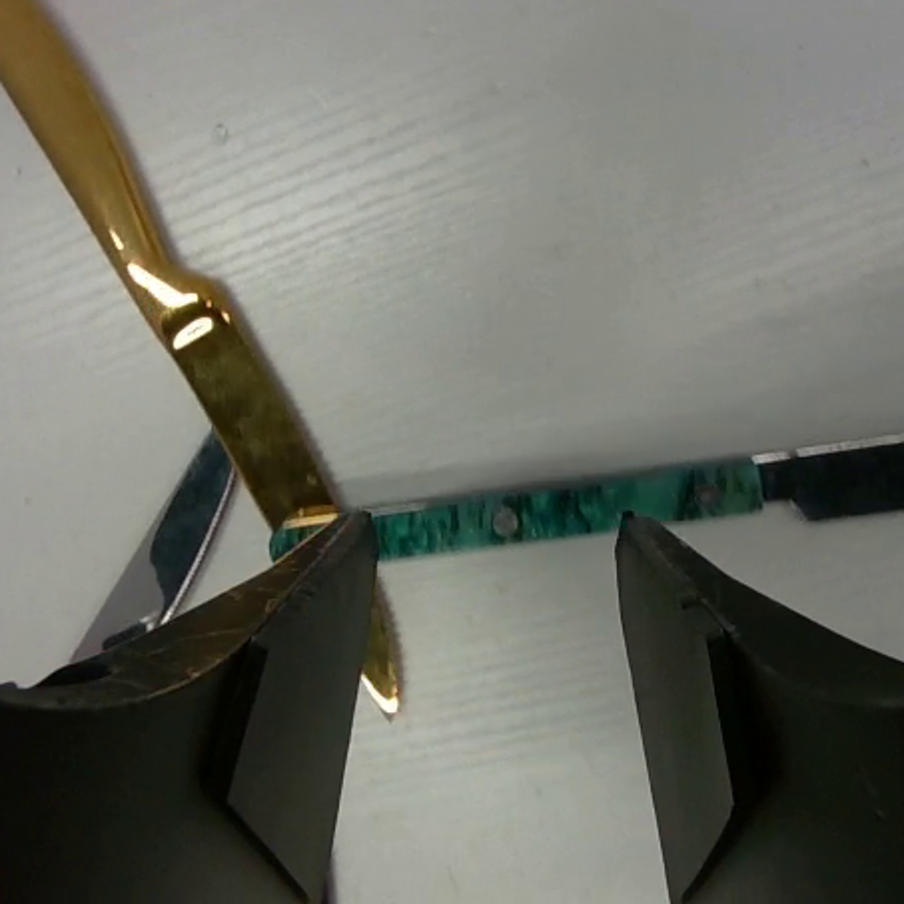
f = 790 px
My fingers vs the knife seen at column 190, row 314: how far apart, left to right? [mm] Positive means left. 73
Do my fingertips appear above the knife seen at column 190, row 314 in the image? no
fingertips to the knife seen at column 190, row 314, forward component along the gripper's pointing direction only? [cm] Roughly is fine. 6
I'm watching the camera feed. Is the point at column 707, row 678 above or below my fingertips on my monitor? below
